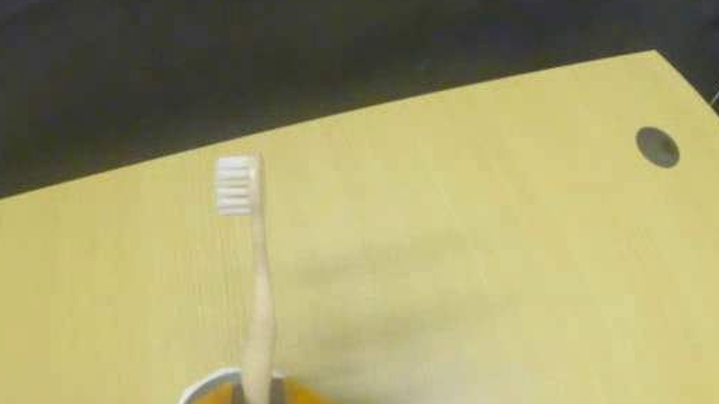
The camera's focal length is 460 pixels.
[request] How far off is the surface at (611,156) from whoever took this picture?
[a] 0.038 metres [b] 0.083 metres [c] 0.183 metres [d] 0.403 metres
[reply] d
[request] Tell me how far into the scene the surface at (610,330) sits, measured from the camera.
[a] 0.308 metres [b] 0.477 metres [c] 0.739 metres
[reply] a
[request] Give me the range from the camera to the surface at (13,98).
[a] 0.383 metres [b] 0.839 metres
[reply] a
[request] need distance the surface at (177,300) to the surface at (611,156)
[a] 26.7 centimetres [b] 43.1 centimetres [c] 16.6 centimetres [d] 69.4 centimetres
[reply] b
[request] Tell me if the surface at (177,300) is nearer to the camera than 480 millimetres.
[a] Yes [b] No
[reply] a
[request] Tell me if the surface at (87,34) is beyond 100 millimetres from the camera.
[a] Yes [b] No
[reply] a
